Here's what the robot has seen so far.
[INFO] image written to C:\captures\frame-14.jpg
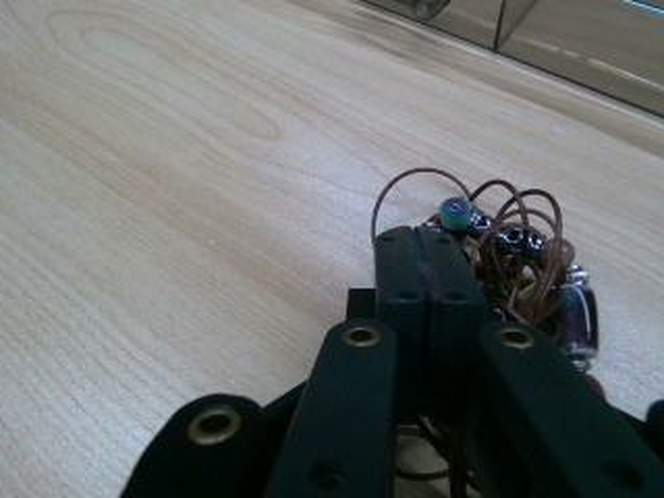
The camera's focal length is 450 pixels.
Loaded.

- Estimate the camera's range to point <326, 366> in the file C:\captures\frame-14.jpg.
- about 6.5 cm
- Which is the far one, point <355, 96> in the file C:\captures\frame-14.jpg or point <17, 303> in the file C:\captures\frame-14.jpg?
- point <355, 96> in the file C:\captures\frame-14.jpg
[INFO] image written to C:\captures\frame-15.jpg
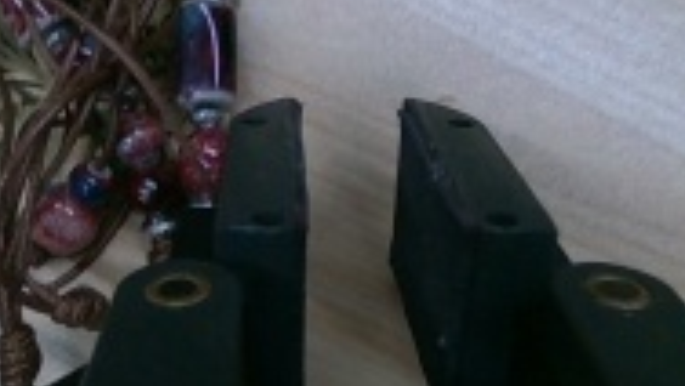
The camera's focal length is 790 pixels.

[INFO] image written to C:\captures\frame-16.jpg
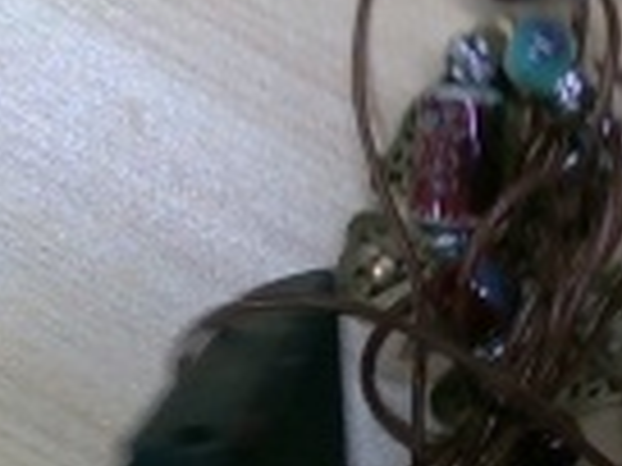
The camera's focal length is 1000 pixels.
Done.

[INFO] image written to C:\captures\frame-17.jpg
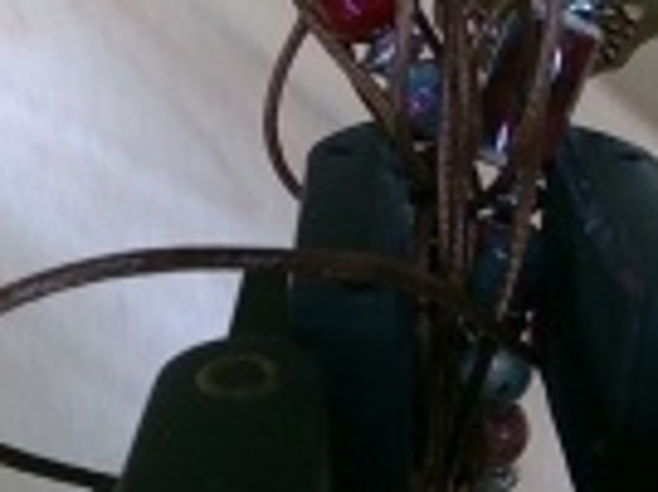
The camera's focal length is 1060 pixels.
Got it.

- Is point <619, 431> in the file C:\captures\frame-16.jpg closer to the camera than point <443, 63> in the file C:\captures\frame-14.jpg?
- yes
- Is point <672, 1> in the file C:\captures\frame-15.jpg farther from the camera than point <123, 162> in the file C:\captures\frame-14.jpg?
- no
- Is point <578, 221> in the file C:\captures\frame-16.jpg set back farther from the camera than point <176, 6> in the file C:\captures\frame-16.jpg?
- no
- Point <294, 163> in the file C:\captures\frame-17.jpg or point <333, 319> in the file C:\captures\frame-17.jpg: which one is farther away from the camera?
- point <294, 163> in the file C:\captures\frame-17.jpg
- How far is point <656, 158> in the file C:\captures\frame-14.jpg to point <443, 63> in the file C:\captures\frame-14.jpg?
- about 7.4 cm
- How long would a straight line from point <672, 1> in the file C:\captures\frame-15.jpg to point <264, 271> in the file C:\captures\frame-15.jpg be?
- about 8.3 cm
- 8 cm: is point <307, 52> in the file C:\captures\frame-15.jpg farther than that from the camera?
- yes
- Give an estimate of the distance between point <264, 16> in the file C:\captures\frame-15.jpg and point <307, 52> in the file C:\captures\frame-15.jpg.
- about 0.9 cm
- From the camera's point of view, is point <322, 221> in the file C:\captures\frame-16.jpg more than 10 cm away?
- yes
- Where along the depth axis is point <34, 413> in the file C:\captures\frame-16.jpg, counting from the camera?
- about 13.8 cm
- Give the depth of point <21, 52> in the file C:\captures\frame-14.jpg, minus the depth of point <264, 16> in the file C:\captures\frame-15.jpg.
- 6.5 cm
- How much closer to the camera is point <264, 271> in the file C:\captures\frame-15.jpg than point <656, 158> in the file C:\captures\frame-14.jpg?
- 4.7 cm
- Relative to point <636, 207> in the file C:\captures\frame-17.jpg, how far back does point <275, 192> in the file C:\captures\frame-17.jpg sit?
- about 10.0 cm
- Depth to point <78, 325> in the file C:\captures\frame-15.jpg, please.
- about 10.8 cm
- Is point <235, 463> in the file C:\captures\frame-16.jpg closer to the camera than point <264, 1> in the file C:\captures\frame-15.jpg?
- yes
